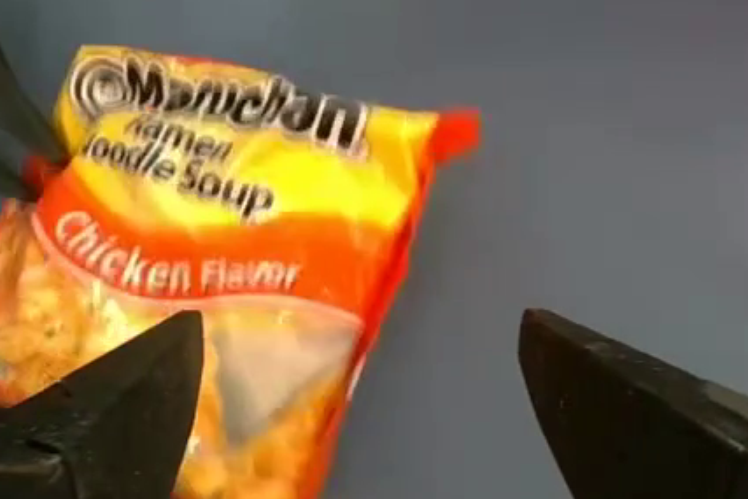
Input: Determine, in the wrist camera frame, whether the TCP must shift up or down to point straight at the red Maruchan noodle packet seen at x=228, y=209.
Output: It has to go up to point at the red Maruchan noodle packet.
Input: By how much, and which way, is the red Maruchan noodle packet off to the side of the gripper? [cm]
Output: 3.3 cm to the left, roughly.
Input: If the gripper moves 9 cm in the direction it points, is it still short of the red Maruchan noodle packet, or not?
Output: Nope.
